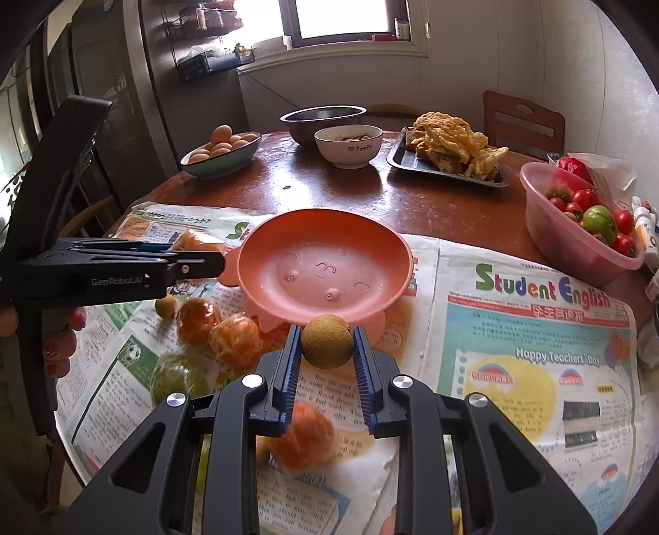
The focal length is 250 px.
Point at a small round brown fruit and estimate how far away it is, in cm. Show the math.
Pixel: (328, 342)
Edge pixels: (327, 314), (327, 368)
Apparent size = 368 - 314 = 54 px
True size: about 2.5 cm
Depth = focal length * true size / apparent size = 250 * 2.5 / 54 = 11.6 cm
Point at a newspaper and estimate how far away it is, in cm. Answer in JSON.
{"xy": [536, 329], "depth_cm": 15.7}
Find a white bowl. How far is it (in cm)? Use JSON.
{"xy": [348, 144], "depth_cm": 33.8}
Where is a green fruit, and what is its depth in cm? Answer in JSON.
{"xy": [177, 375], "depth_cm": 13.4}
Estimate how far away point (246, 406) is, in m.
0.06
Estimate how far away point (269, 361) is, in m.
0.09
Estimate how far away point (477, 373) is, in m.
0.15
